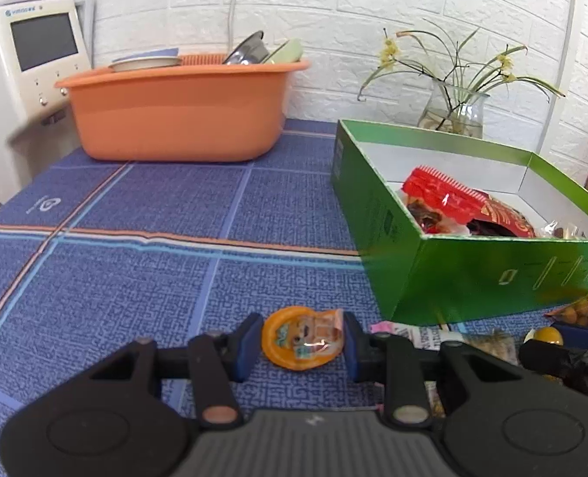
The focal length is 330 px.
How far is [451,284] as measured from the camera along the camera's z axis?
0.166 m

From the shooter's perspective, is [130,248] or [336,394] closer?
[336,394]

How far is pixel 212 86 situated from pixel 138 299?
0.703ft

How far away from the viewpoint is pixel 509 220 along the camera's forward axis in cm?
25.6

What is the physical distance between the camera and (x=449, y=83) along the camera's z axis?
0.410m

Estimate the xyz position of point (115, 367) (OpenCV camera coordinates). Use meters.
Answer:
(-0.052, 0.037, 0.079)

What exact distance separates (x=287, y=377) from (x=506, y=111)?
2.138 ft

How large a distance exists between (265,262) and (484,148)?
0.298 meters

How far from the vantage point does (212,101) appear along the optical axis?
0.305 m

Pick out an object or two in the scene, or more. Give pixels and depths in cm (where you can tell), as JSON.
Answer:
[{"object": "white appliance", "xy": [15, 77]}, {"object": "glass vase", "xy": [451, 116]}, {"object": "round orange snack cup", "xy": [303, 337], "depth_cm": 14.8}, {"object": "green snack box", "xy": [482, 269], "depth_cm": 16.1}, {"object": "orange basin", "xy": [176, 112], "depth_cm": 31.2}]

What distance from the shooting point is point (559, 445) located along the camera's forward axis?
0.036m

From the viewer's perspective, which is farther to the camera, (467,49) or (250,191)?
(467,49)

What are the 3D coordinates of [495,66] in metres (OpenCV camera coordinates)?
(0.372, -0.330, 0.465)

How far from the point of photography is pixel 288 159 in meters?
0.398

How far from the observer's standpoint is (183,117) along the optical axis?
0.317 metres

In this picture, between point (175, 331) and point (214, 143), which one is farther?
point (214, 143)

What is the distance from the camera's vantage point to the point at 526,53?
1.441 ft

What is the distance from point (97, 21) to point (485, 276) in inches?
28.88
